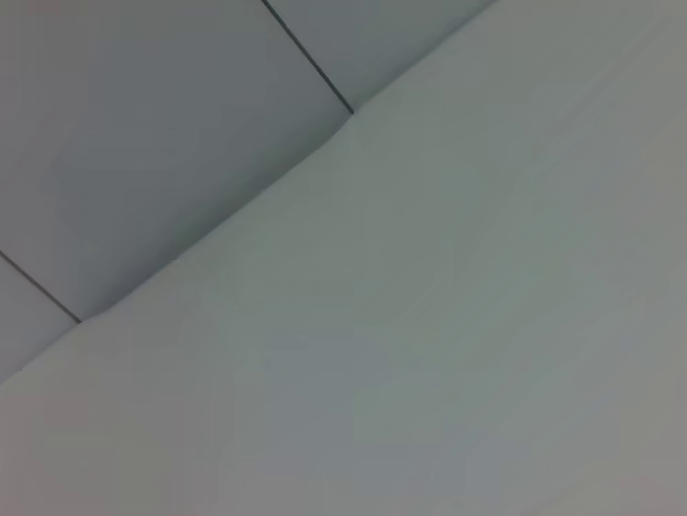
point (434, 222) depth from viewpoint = 0.566 meters.
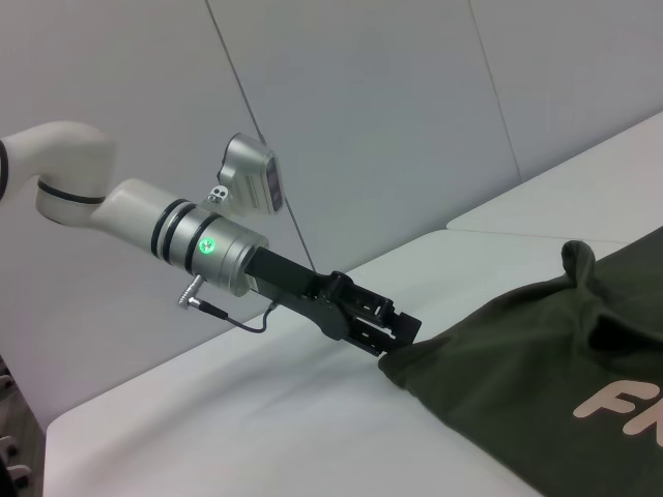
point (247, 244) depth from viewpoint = 0.538 meters.
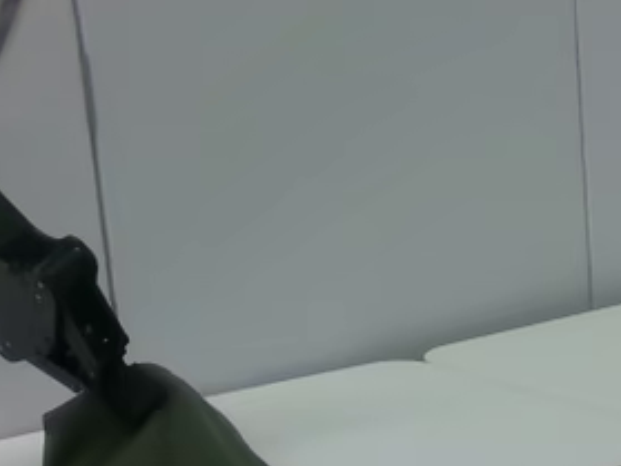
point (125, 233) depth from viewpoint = 0.857 meters.
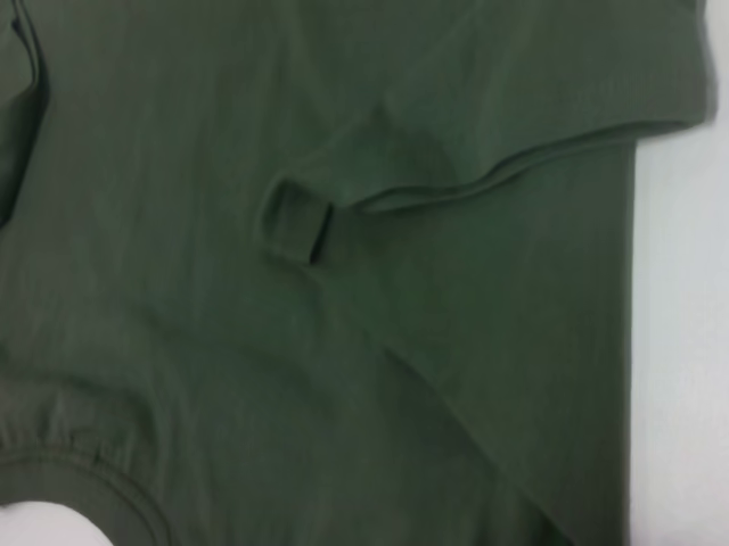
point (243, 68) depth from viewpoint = 0.319 meters.
